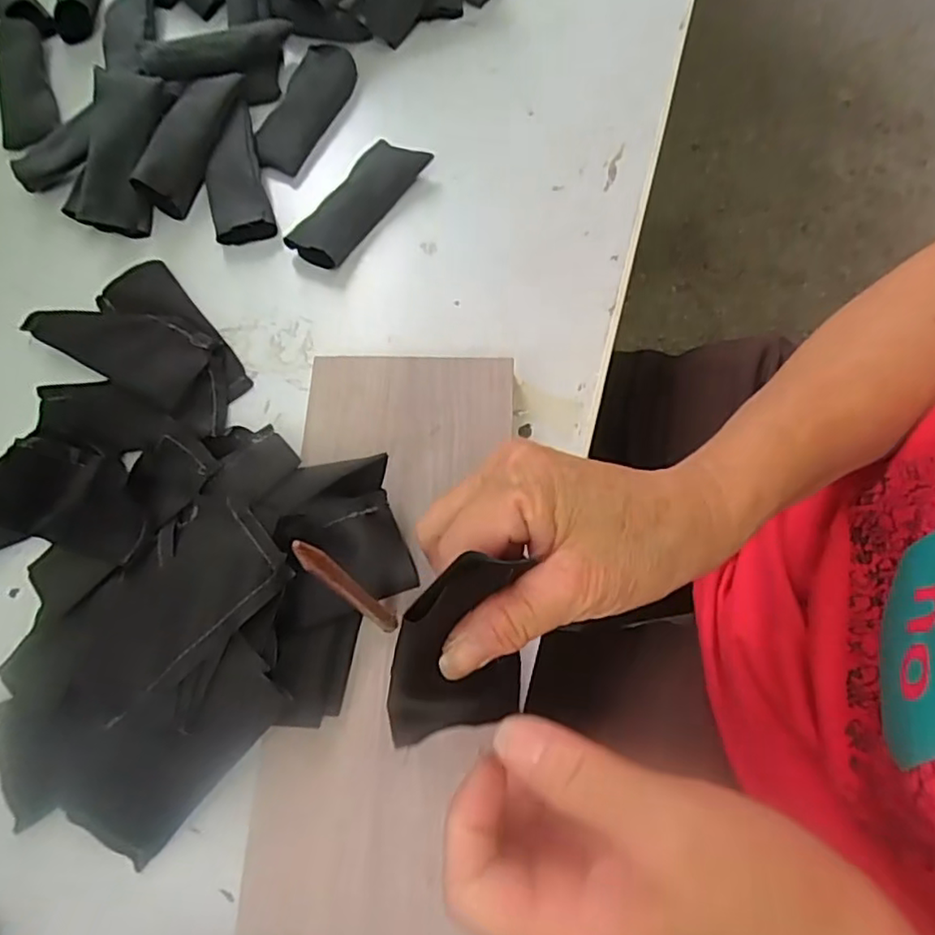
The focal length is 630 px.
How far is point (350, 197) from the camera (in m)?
0.410
